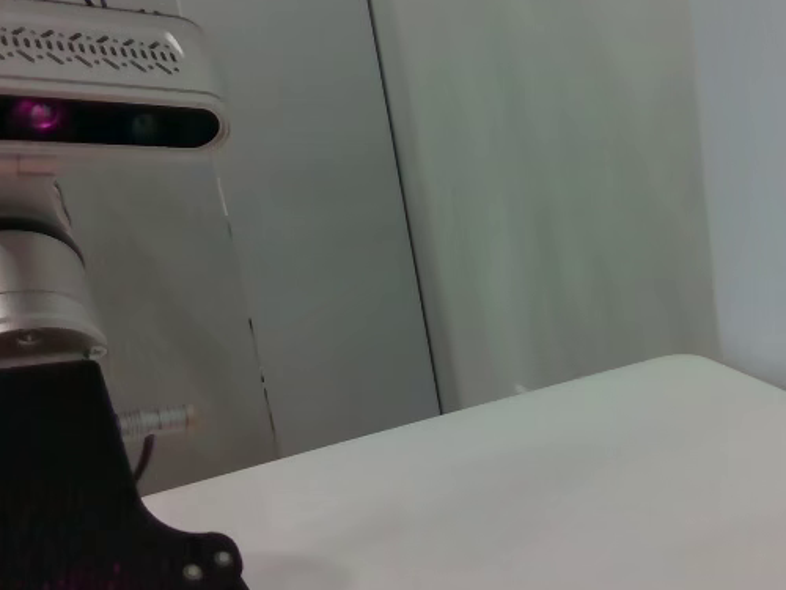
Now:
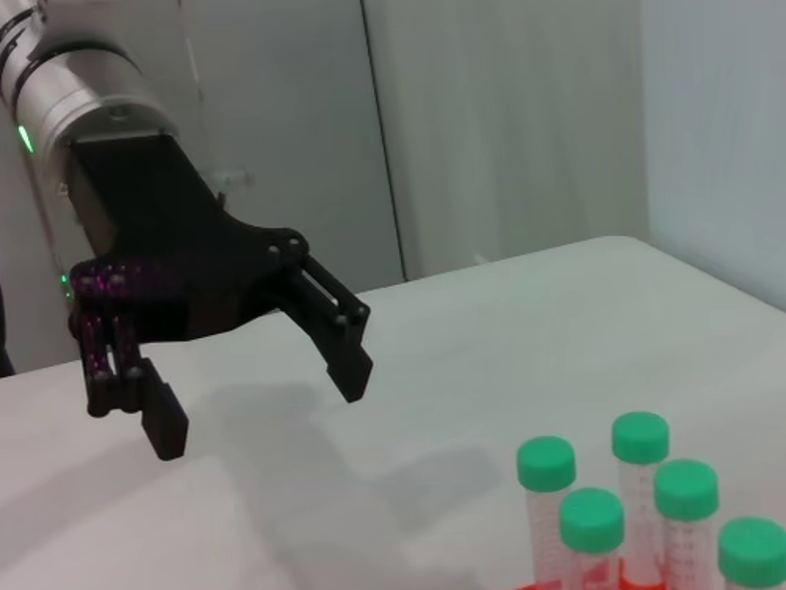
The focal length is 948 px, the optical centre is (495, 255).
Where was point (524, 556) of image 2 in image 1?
out of view
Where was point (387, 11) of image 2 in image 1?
[417, 125]
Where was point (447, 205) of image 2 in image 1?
[483, 325]
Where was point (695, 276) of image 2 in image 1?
[781, 398]
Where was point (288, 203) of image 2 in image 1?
[315, 328]
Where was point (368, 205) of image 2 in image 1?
[400, 328]
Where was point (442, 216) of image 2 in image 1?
[478, 337]
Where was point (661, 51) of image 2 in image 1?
[722, 138]
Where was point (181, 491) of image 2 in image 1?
out of view
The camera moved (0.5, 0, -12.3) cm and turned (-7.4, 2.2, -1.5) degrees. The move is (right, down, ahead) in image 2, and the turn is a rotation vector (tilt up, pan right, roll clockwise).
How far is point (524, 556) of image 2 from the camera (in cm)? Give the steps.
In image 1: out of view, so can't triangulate
Estimated depth ≈ 49.5 cm
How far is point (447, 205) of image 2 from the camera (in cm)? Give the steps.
In image 1: (483, 325)
Lens distortion: small
With the camera's turn undone = (483, 325) rotated by (7.4, -2.2, 1.5) degrees = (446, 202)
Disparity in y = 202 - 205 = -3 px, too small to triangulate
Estimated depth ≈ 168.4 cm
